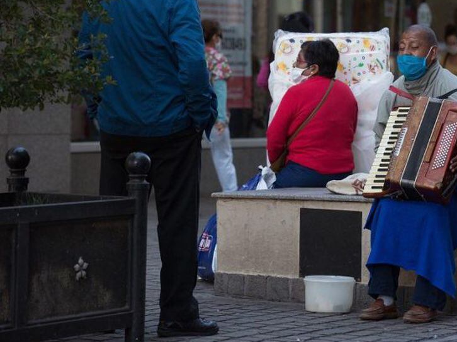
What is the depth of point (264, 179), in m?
12.539
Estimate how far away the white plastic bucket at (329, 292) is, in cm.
1084.6
